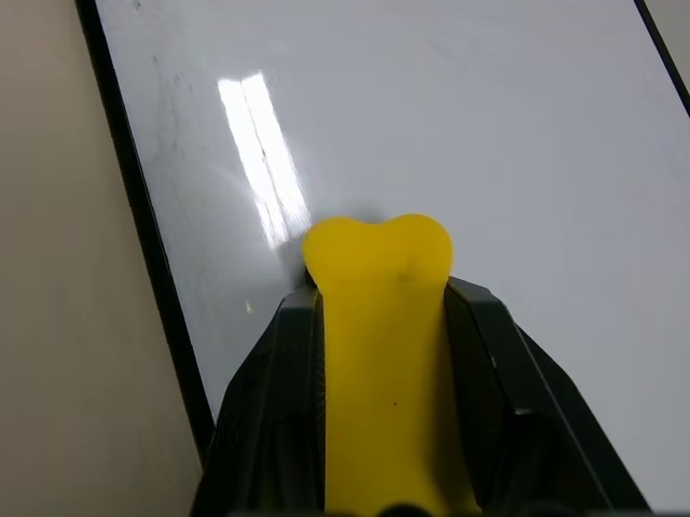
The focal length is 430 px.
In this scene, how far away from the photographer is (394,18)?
4.97 inches

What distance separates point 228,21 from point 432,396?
104 millimetres

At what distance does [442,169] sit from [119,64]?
8.7 cm

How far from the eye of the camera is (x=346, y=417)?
0.08 m

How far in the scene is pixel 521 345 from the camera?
6.9 cm

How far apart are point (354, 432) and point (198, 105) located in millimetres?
83

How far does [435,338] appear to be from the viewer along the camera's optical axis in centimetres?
8.9

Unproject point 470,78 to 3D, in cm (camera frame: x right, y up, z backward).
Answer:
(4.0, 5.5, -12.9)

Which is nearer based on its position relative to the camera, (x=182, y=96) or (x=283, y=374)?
(x=283, y=374)

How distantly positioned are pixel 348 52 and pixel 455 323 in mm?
83

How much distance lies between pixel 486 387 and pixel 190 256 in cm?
6.7

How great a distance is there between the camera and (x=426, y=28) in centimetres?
12.8

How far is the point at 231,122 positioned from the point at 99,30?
36 millimetres

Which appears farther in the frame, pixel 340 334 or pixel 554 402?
pixel 340 334

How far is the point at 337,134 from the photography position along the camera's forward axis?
115 mm

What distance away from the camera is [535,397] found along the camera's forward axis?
0.06 metres

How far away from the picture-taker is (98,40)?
9.9cm

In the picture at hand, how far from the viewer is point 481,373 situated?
7.0 cm

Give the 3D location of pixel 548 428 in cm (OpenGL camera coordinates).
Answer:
(3.0, -2.4, -6.0)

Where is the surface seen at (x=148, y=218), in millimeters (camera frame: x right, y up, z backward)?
(-42, 9, -94)

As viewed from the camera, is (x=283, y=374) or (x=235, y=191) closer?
(x=283, y=374)
